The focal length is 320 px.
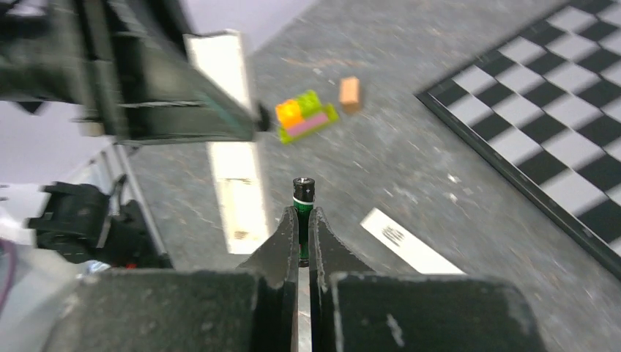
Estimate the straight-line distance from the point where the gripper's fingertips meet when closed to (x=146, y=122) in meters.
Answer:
0.122

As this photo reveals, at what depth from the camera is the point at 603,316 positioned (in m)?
0.264

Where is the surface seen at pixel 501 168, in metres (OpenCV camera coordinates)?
(0.207, -0.009, 0.339)

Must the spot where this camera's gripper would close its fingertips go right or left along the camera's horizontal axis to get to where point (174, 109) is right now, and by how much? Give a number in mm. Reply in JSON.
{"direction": "left", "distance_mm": 80}

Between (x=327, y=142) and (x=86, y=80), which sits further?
(x=327, y=142)

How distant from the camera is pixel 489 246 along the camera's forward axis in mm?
322

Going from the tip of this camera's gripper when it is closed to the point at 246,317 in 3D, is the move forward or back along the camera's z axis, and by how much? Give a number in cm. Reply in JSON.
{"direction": "back", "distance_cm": 11.7}

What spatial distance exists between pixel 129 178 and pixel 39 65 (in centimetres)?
45.3

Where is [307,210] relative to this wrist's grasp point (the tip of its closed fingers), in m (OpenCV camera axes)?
(0.001, -0.002, -0.014)

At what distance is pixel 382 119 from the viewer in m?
0.455

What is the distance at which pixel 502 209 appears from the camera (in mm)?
335

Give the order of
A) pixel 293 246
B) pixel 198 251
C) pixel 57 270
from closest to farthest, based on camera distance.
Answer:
pixel 293 246, pixel 198 251, pixel 57 270

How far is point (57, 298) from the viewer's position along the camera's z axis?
1.662ft

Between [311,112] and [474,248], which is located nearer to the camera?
[474,248]

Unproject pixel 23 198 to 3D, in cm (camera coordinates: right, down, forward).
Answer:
(-33.7, 2.5, 37.0)

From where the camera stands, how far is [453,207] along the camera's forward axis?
14.00 inches

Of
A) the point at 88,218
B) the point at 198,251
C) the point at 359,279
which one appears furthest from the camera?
the point at 198,251

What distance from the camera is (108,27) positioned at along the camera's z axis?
17.1cm

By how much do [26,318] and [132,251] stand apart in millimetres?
232

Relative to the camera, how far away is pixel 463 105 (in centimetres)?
39.5

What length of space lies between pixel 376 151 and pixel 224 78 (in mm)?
282

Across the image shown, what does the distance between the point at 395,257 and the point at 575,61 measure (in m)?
0.314

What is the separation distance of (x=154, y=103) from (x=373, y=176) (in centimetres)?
28.8

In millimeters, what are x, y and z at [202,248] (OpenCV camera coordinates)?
(-153, 103, 454)

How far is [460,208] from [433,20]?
343 millimetres

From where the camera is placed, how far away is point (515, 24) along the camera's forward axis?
0.457m

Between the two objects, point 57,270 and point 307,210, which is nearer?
point 307,210
